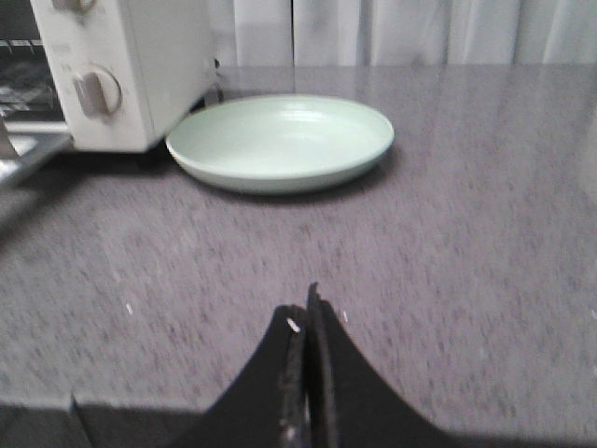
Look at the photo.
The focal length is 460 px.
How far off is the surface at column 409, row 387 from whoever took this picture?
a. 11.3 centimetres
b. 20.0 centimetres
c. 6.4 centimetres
b
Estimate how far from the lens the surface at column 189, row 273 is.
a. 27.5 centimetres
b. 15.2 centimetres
a
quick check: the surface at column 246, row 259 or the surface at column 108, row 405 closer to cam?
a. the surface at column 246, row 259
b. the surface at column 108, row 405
b
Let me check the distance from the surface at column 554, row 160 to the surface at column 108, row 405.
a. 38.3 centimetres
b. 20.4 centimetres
a
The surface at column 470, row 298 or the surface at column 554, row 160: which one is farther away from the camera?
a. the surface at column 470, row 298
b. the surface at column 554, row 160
b
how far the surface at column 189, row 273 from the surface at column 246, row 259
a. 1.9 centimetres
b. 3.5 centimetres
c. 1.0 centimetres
b
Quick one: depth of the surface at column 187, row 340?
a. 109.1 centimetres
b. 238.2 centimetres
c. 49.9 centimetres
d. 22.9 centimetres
d
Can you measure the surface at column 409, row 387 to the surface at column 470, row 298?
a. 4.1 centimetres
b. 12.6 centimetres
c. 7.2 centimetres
c
